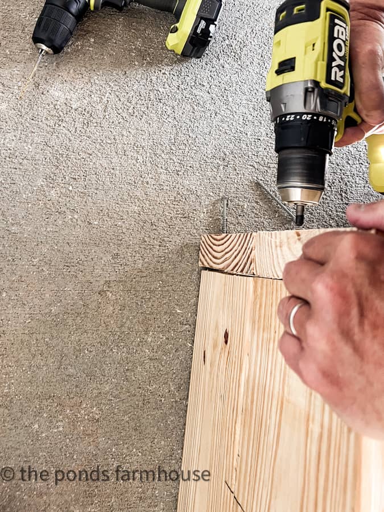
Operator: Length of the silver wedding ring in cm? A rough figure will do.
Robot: 2cm.
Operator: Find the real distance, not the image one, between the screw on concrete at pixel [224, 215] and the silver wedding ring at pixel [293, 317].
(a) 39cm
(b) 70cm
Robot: (a) 39cm
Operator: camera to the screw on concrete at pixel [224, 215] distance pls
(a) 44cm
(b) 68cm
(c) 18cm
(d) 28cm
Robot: (b) 68cm
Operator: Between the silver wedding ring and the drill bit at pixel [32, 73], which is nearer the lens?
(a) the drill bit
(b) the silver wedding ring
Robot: (b) the silver wedding ring
